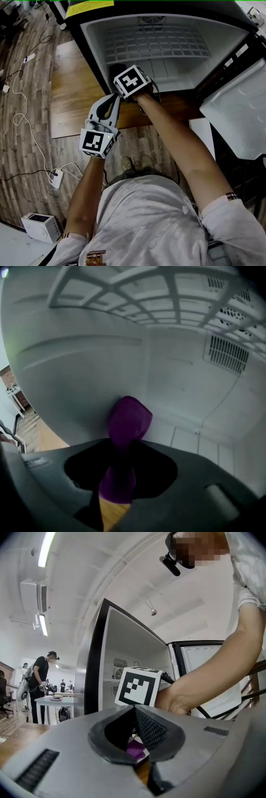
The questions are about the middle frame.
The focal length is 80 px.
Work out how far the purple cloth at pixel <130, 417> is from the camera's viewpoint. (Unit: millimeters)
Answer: It's about 110 millimeters away.
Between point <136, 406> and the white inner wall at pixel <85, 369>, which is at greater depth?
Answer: Point <136, 406> is further away.
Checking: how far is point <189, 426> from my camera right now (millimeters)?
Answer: Maybe 172 millimeters.
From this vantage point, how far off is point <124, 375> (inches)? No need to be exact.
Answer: I'd say 5 inches.
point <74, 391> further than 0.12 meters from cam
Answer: no
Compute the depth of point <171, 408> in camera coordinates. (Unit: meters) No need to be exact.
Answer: Depth: 0.20 meters.
